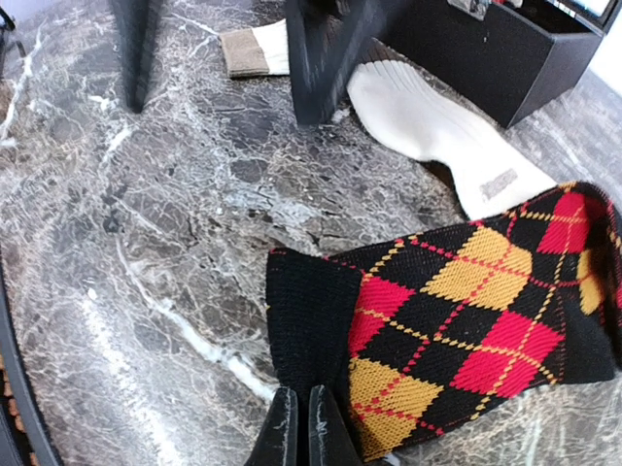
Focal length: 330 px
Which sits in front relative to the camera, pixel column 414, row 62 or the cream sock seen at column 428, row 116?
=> The cream sock seen at column 428, row 116.
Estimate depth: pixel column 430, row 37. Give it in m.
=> 0.205 meters.
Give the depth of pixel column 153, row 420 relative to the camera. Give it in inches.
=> 3.6 inches.
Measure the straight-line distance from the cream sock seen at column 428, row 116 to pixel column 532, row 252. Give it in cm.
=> 9.2 centimeters.
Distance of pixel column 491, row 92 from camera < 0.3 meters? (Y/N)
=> Y.
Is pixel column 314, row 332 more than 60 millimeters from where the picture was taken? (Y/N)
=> Y.
